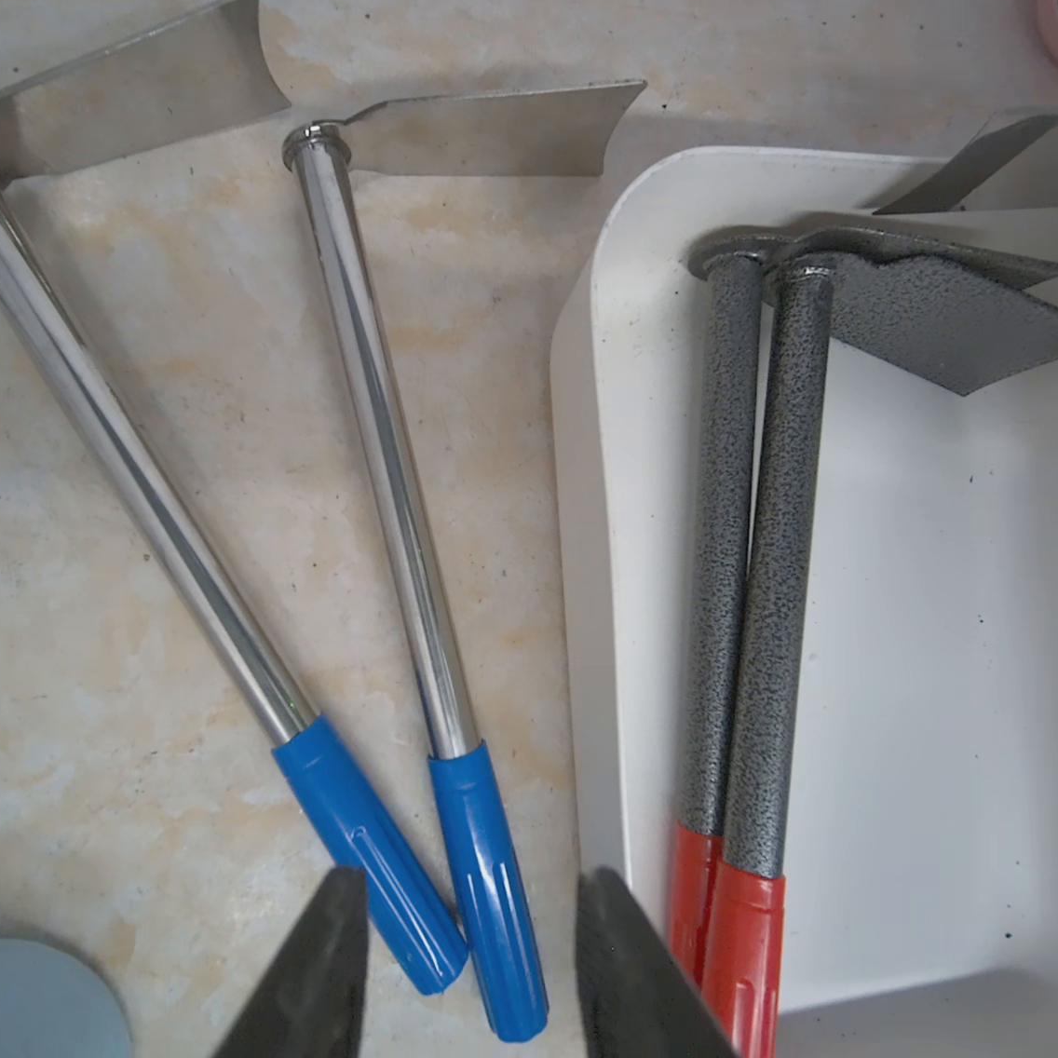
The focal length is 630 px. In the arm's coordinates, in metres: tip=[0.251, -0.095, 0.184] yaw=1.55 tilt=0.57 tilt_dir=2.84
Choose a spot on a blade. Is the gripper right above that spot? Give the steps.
Blade: pixel (182, 82)
Spot straight below the gripper: (376, 676)
Offset right in the picture: about -0.075 m
Offset up in the picture: about 0.214 m
Picture right, in the arm's axes = (cos(yaw), sin(yaw)) = (cos(1.55), sin(1.55)) = (0.021, 1.000)
Picture up, in the arm's axes = (-sin(yaw), cos(yaw)) = (-1.000, 0.021)
Move = offset right * picture right + offset up * picture up = -0.075 * (0.021, 1.000) + 0.214 * (-1.000, 0.021) = (-0.216, -0.071) m
New position = tip + move = (0.251, -0.095) + (-0.216, -0.071) = (0.035, -0.166) m
Distance to move = sqrt((-0.216)^2 + (-0.071)^2) = 0.227 m
Lined up (within 0.02 m)? 0.227 >= 0.02, so no
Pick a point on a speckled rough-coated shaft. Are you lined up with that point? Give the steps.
Speckled rough-coated shaft: pixel (765, 687)
Spot straight below the gripper: (376, 676)
Offset right in the picture: about 0.146 m
Offset up in the picture: about -0.001 m
Picture right, in the arm's axes = (cos(yaw), sin(yaw)) = (cos(1.55), sin(1.55)) = (0.021, 1.000)
Picture up, in the arm's axes = (-sin(yaw), cos(yaw)) = (-1.000, 0.021)
Move = offset right * picture right + offset up * picture up = 0.146 * (0.021, 1.000) + (-0.001) * (-1.000, 0.021) = (0.004, 0.146) m
New position = tip + move = (0.251, -0.095) + (0.004, 0.146) = (0.255, 0.051) m
Distance to move = sqrt(0.004^2 + 0.146^2) = 0.146 m
Lined up (within 0.02 m)? 0.146 >= 0.02, so no
